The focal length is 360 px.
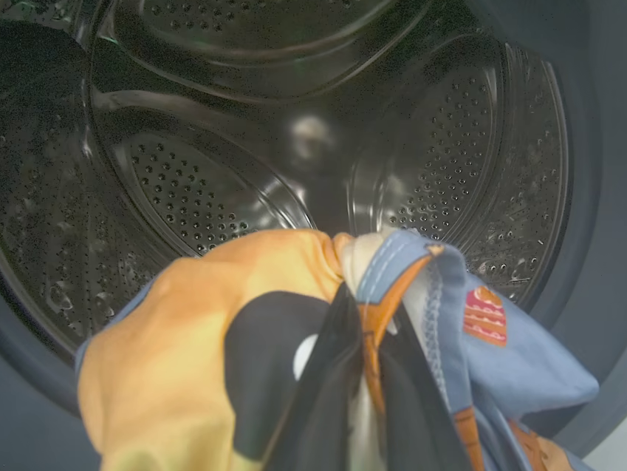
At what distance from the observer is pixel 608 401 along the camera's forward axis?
0.122 m

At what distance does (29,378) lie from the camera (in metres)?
0.217

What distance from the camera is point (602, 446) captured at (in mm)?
125

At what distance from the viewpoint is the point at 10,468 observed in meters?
0.176

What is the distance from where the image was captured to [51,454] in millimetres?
196

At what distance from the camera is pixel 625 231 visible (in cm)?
11.0

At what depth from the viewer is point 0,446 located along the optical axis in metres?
0.180

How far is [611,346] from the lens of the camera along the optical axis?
0.121 m
